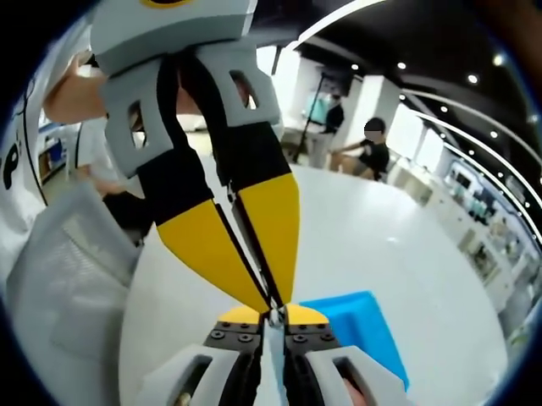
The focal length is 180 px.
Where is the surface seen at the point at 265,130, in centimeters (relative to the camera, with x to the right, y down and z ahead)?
(-0.3, -3.3, 6.4)

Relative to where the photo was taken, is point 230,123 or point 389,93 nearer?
point 230,123

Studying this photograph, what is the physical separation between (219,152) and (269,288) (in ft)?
0.196

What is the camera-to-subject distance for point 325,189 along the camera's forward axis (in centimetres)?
60.1

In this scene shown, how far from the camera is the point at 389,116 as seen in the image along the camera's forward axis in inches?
114.50

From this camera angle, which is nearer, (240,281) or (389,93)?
(240,281)

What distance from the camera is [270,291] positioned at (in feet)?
0.246

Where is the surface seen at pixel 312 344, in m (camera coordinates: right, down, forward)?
(0.017, 0.057, 0.063)

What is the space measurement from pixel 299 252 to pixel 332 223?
5.96 inches

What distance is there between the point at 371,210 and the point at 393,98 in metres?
4.001

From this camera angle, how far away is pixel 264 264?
6.9 cm

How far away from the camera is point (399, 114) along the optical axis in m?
3.055

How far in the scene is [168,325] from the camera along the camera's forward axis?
0.170 metres

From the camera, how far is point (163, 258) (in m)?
0.251

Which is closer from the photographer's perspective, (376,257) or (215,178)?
(376,257)

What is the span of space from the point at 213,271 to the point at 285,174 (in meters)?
0.045

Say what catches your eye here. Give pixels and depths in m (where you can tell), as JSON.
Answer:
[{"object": "blue container", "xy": [356, 326], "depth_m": 0.214}, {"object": "tweezers", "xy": [274, 318]}]

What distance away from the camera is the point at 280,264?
0.070 m
